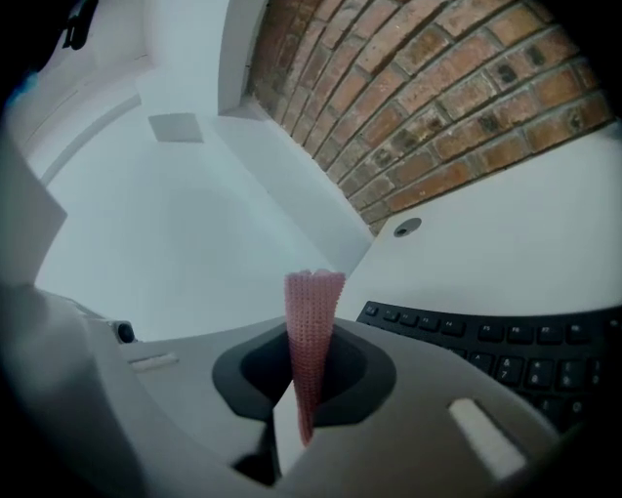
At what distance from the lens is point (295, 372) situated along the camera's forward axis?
8.3 cm

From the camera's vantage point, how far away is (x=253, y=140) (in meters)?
0.40

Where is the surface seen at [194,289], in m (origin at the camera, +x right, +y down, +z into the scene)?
(-0.373, 0.133, 0.396)

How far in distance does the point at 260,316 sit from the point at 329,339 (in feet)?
1.51

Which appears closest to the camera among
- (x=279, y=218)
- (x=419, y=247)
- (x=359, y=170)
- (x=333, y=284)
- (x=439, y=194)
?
(x=333, y=284)

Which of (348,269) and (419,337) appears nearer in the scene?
(419,337)

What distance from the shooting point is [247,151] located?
39.2cm

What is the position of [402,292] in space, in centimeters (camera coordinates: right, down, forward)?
(12.3, 5.9, 17.7)

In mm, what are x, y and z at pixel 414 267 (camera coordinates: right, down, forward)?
(154, 28, 193)

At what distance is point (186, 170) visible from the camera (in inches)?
16.67

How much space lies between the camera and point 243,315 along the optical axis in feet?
1.47

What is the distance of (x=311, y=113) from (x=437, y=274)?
0.48m

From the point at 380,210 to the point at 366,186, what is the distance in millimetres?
82

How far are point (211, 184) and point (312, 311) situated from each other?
60.1cm

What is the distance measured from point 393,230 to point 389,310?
9.75 inches

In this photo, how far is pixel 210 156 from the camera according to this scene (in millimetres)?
464

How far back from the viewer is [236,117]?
15.25 inches

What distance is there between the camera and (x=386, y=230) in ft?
1.17

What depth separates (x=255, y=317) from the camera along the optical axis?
1.507 feet

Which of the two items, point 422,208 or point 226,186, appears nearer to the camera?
point 422,208

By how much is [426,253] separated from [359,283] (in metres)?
0.13

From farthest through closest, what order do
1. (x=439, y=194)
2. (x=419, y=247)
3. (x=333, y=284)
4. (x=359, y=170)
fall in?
1. (x=359, y=170)
2. (x=439, y=194)
3. (x=419, y=247)
4. (x=333, y=284)

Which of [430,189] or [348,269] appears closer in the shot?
[430,189]
